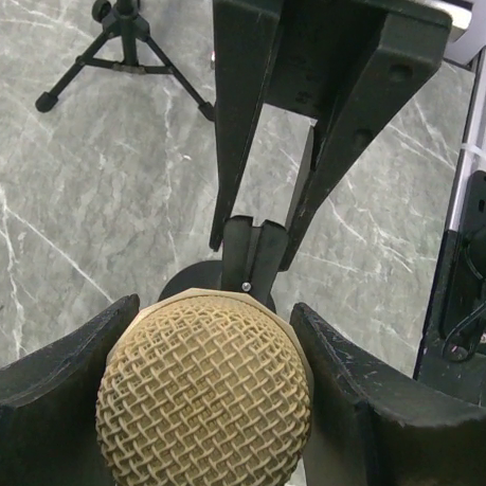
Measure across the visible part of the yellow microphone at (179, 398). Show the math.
Real size ≈ 4.5 cm
Endpoints: (97, 398), (311, 398)
Apparent size = 311 - 97 = 214 px
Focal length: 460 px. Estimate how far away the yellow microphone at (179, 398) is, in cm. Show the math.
Distance = focal length * real size / apparent size = 460 * 4.5 / 214 = 9.7 cm
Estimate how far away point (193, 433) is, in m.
0.09
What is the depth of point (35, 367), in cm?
8.9
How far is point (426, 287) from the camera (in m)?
0.46
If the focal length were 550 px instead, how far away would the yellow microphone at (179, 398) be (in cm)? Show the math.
Distance = focal length * real size / apparent size = 550 * 4.5 / 214 = 11.6 cm
